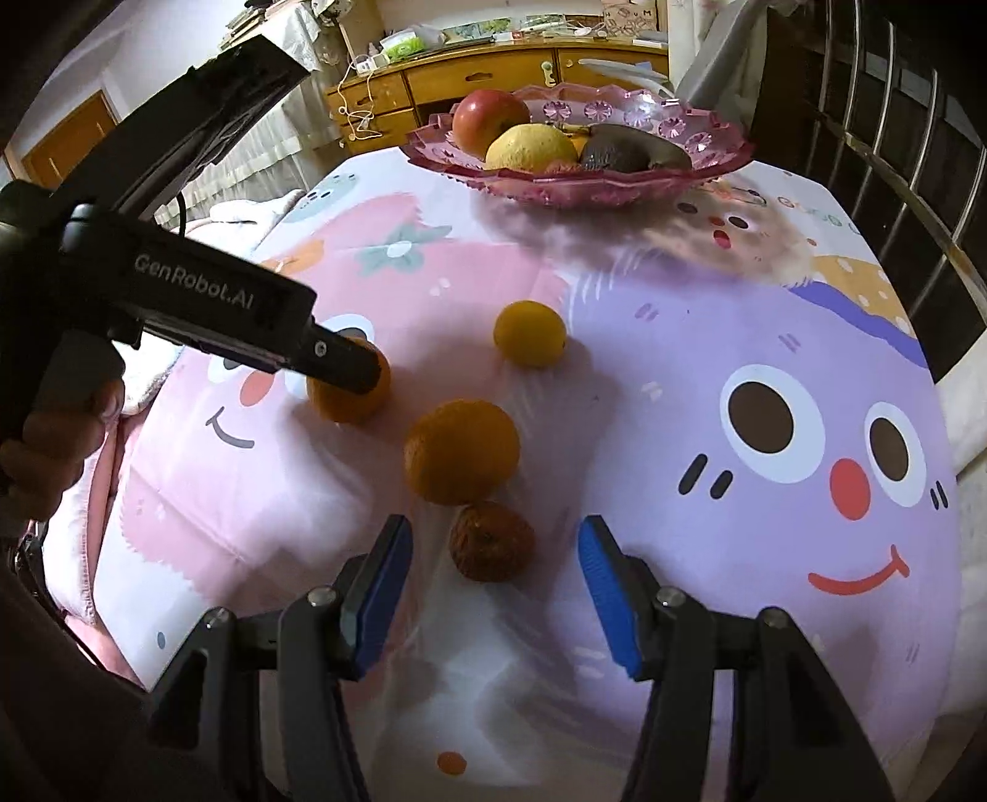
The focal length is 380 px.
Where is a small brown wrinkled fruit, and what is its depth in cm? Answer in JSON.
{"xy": [492, 541], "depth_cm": 12.6}
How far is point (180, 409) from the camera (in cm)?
23.6
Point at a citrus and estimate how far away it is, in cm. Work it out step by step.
Position in the image: (529, 334)
Opposite edges: (493, 326), (566, 343)
Size in the image = sqrt((566 - 493)^2 + (343 - 326)^2) = 75 px
Physical size ≈ 3.5 cm
Depth = focal length * physical size / size in the image = 380 * 3.5 / 75 = 17.7 cm
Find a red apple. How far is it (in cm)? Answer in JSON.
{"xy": [491, 121], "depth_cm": 21.8}
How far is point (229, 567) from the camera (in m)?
0.164
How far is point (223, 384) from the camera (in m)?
0.235
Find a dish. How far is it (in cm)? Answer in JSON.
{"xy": [617, 186], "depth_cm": 16.4}
